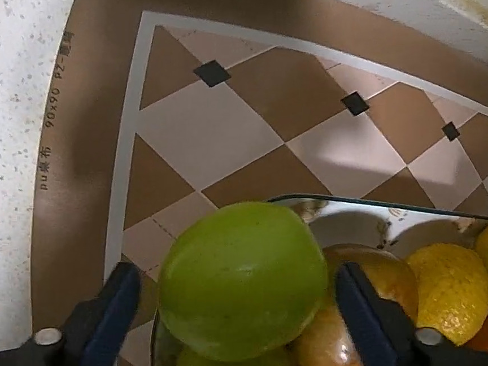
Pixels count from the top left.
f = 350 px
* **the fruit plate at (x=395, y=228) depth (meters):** 0.18
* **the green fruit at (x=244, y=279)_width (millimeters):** 57
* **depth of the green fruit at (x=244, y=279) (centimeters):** 10
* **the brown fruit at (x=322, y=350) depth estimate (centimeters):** 13
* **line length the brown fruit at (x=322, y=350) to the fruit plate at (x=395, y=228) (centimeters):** 8
